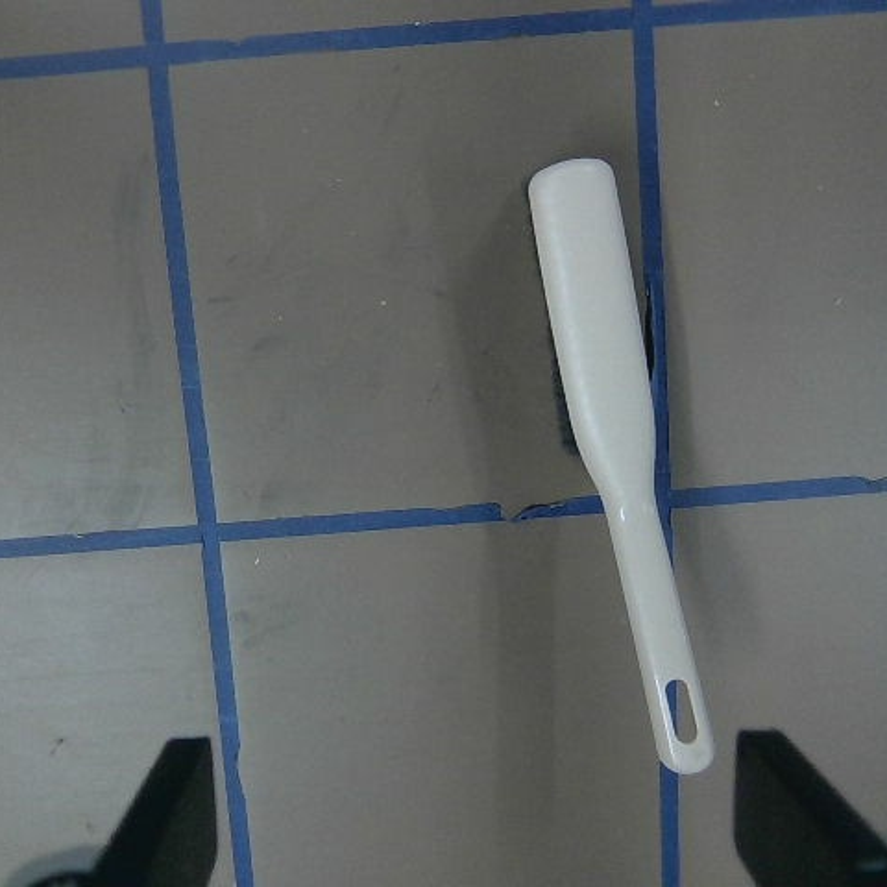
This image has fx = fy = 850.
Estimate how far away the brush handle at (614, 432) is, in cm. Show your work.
Physical size: about 27.1 cm
Edge pixels: (567, 161), (674, 767)
Size in the image = sqrt((674 - 567)^2 + (767 - 161)^2) = 615 px
Distance = focal length * physical size / size in the image = 850 * 27.1 / 615 = 37.5 cm
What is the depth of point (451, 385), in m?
0.438
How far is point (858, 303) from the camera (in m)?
0.432
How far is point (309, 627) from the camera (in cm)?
45.5
